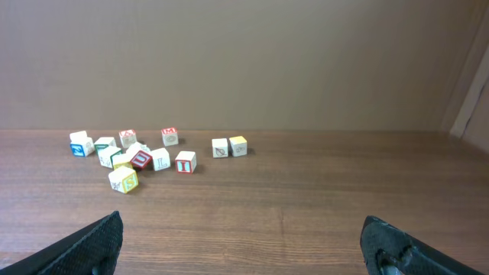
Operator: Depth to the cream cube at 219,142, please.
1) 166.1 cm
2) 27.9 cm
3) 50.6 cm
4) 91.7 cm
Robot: 3
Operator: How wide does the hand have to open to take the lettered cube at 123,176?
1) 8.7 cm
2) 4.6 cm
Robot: 2
